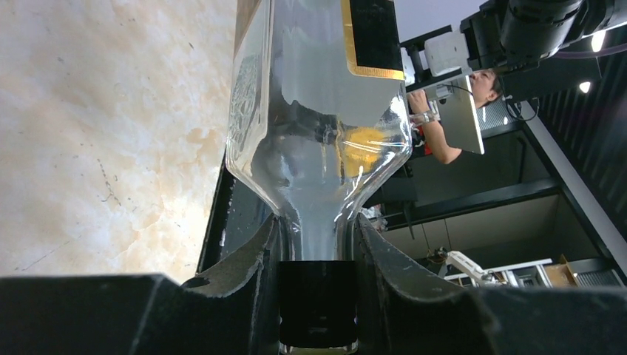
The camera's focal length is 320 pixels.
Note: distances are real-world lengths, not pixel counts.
The direct distance between point [332, 326] and point [92, 216] works out to 16.2 centimeters.
The distance from the camera to point [181, 69] is 30.8 centimeters.
Out of point [332, 326] and point [561, 328], closest to the camera is point [561, 328].
The range from the camera to point [555, 239] is 414.1 centimeters.
